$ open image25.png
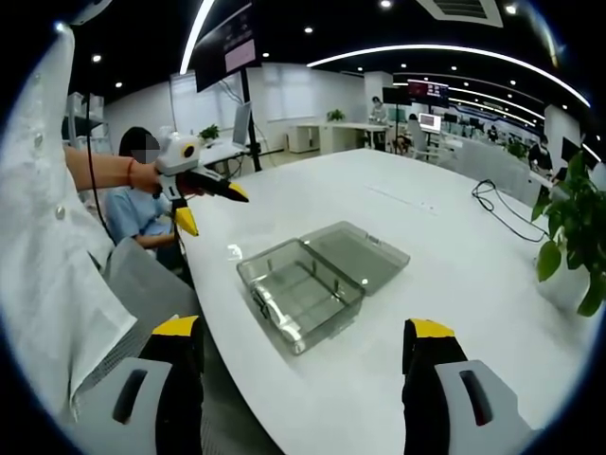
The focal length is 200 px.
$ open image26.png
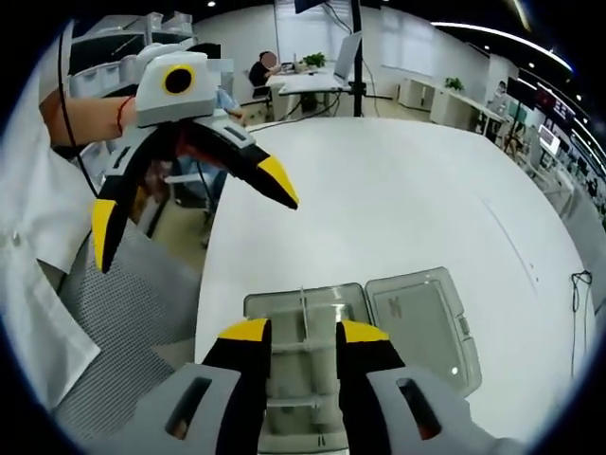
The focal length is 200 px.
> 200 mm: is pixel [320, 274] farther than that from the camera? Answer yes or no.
Yes
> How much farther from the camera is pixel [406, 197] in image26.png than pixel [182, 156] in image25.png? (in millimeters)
59 mm
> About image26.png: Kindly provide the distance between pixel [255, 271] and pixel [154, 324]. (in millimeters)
149 mm
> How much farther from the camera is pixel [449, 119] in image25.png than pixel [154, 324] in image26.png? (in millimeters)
4247 mm
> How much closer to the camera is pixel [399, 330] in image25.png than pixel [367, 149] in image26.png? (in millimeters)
227 mm
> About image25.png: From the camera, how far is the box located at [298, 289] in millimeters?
303 mm
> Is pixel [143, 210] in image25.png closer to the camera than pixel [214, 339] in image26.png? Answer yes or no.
No
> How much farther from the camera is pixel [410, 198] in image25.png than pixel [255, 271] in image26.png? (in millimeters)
300 mm
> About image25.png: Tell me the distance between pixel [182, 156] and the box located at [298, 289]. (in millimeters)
289 mm
